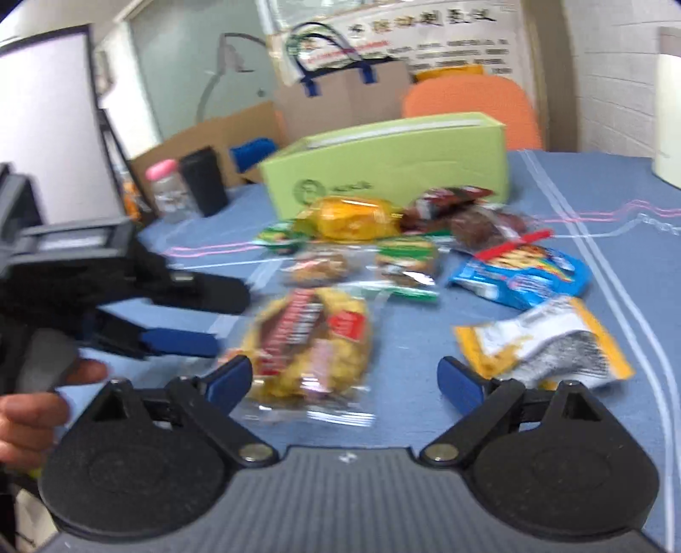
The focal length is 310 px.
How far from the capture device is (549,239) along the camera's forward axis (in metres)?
0.25

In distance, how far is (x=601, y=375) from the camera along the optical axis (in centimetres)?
10.9

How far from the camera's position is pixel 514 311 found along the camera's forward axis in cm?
19.3

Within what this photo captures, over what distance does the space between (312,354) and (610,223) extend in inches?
12.42

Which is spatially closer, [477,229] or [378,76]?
[477,229]

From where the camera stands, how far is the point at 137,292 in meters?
0.12

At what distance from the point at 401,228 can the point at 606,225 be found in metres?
0.22

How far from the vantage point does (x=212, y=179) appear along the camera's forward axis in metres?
0.53

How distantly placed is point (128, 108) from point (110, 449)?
2090 mm

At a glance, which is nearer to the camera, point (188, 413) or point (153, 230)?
point (188, 413)

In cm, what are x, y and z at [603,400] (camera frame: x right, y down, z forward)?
(13.4, 6.2, 12.0)

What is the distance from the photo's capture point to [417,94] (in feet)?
2.35

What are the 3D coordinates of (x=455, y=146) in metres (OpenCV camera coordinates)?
(0.108, -0.144, 0.298)

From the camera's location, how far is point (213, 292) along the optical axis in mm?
138

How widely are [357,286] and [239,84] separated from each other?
135.2 centimetres

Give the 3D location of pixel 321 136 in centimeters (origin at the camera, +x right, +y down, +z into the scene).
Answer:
(-5.0, -23.8, 47.2)

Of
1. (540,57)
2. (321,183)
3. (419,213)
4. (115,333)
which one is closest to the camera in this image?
(115,333)

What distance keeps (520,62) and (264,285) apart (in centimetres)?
114.8

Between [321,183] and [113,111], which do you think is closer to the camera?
[321,183]

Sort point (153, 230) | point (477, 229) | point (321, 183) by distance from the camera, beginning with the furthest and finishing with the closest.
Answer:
point (153, 230) → point (321, 183) → point (477, 229)

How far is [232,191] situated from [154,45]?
1328 millimetres

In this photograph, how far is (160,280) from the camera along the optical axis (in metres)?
0.12

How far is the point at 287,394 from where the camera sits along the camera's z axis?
16.9 centimetres
